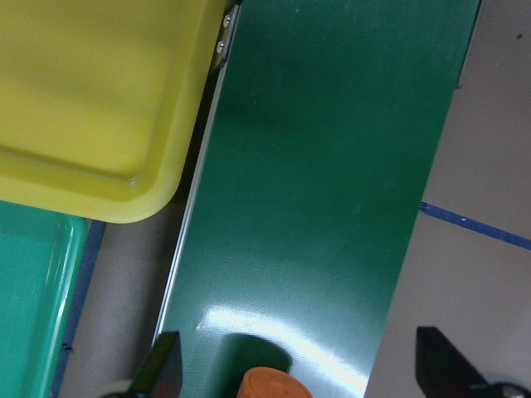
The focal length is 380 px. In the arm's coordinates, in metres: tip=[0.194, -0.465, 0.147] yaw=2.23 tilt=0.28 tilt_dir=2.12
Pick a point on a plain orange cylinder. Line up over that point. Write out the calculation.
Plain orange cylinder: at (262, 381)
Going straight down, the gripper lands at: (251, 279)
Offset right in the image ≈ 0.004 m
Offset up in the image ≈ -0.062 m
Image right, in the arm's axes = (cos(yaw), sin(yaw)) = (cos(2.23), sin(2.23)) = (-0.612, 0.790)
Image up, in the arm's axes = (-sin(yaw), cos(yaw)) = (-0.790, -0.612)
Move = offset right × image right + offset up × image up = 0.004 × (-0.612, 0.790) + (-0.062) × (-0.790, -0.612) = (0.047, 0.041) m
New position = tip + move = (0.194, -0.465) + (0.047, 0.041) = (0.241, -0.424) m
Length of the move = √(0.047² + 0.041²) = 0.062 m
Lined up before moving (within 0.02 m)? 0.062 ≥ 0.02, so no
